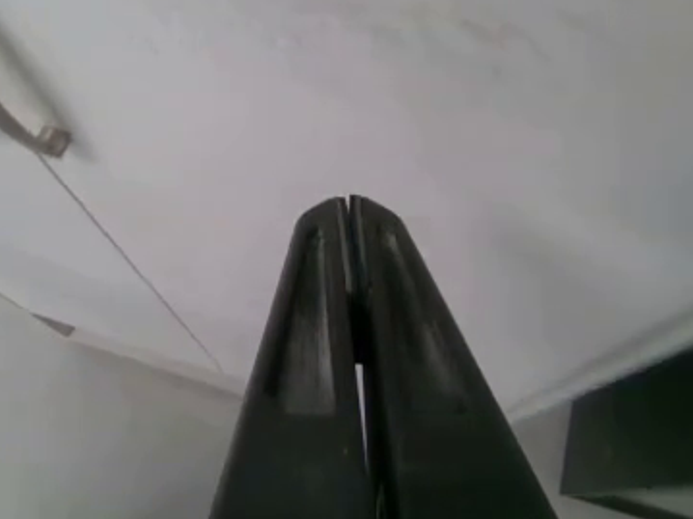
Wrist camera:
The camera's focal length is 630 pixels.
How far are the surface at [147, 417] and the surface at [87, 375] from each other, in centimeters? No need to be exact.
12 cm
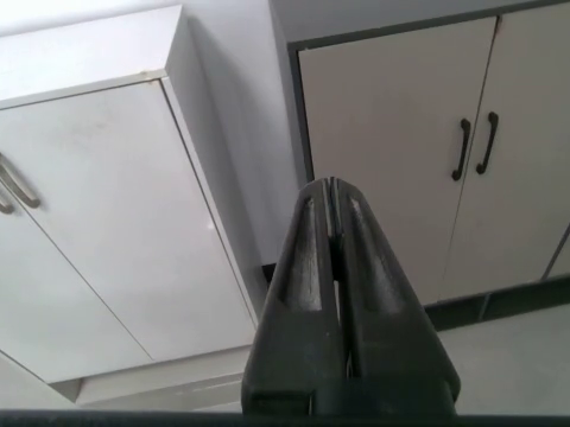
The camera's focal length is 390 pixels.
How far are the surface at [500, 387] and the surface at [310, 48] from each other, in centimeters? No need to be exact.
94 cm
